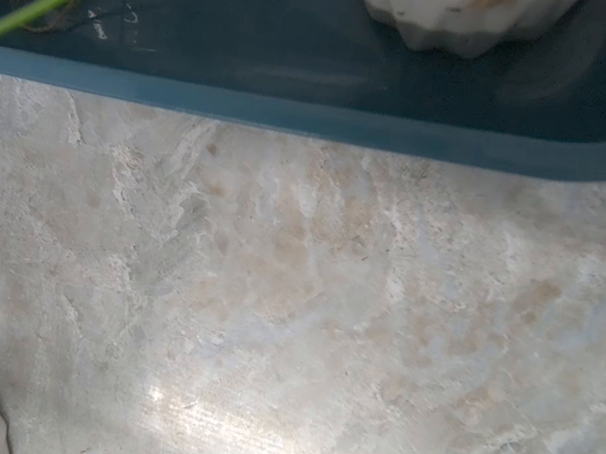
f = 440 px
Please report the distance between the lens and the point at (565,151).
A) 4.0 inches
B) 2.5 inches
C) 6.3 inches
A)
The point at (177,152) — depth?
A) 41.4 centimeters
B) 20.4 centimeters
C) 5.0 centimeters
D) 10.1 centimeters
B)
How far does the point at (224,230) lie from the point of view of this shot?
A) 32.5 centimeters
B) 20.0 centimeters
B)
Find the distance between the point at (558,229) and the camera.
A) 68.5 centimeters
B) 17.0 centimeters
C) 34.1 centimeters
B)
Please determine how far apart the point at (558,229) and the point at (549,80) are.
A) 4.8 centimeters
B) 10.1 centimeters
A)
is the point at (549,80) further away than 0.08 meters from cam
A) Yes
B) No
A)
